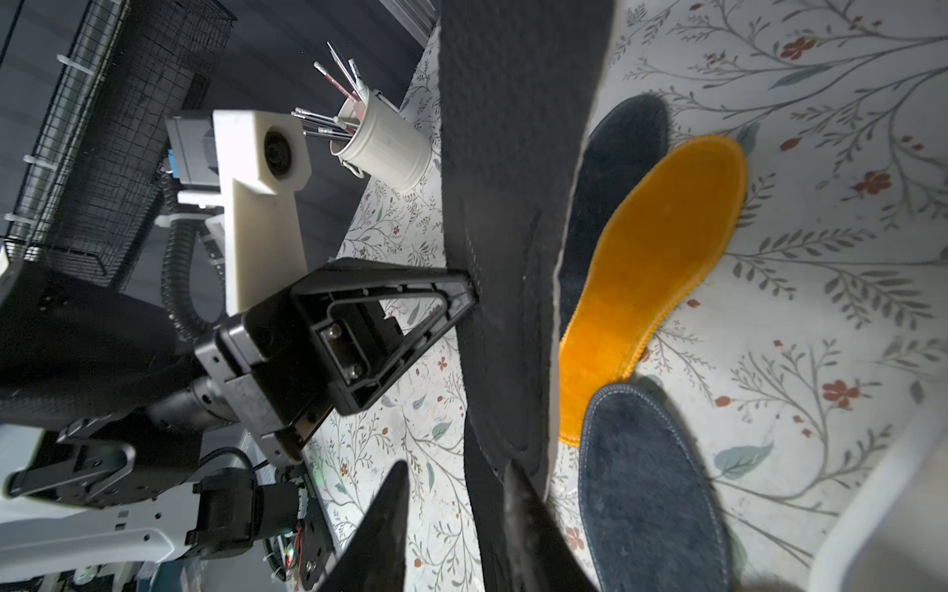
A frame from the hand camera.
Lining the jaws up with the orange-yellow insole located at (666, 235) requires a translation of 15.0 centimeters to the right and 1.3 centimeters up.
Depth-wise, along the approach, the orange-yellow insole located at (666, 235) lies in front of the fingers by 17.3 centimeters.
